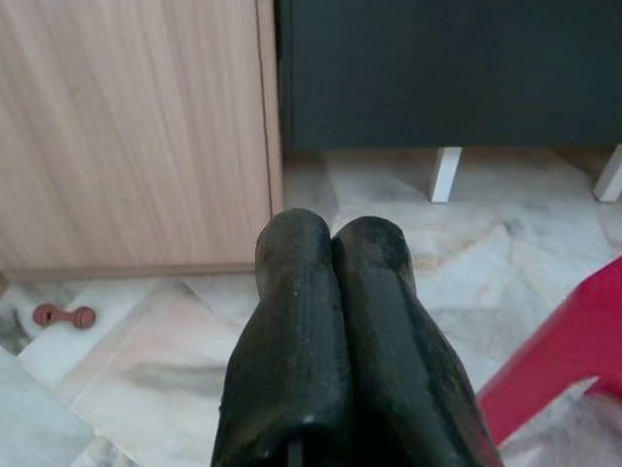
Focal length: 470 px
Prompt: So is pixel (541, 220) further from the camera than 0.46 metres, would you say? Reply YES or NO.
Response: YES

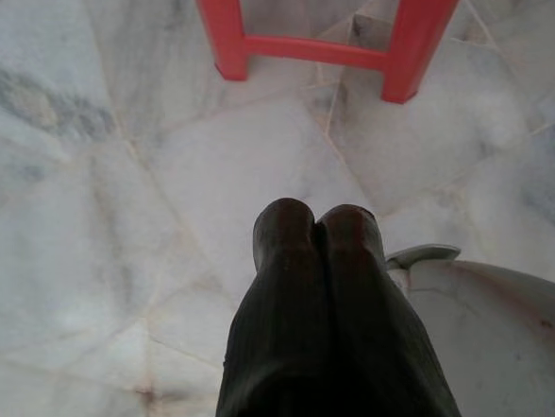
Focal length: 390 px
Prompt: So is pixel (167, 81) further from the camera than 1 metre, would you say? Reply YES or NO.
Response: NO

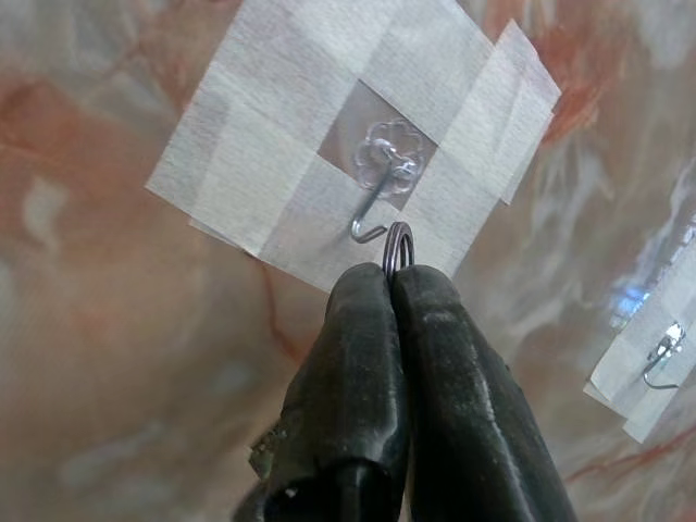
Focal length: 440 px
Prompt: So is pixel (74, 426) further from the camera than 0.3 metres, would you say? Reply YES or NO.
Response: NO

